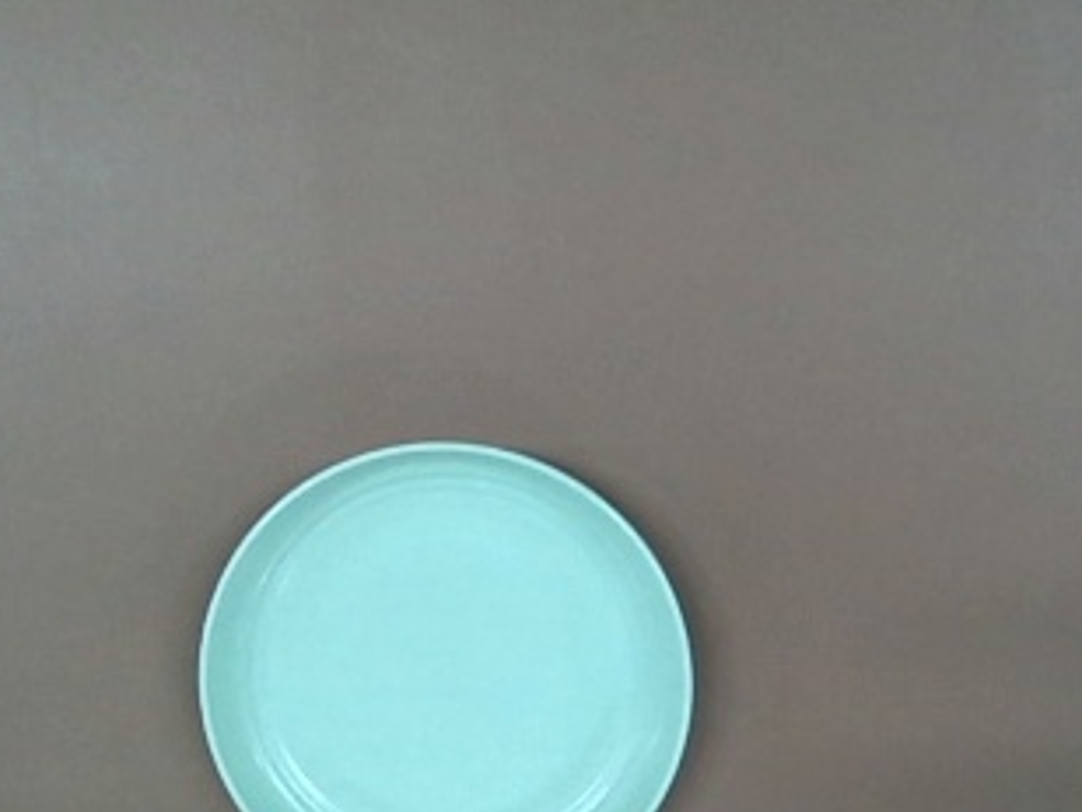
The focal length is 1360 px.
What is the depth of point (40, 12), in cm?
53.1
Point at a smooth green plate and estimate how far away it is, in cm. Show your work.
Pixel: (446, 649)
Edges: (201, 682), (691, 682)
Span in the image = 691 - 201 = 490 px
True span ~ 19.8 cm
Distance = focal length * true span / span in the image = 1360 * 19.8 / 490 = 55.0 cm
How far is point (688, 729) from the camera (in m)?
0.569
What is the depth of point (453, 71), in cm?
53.0
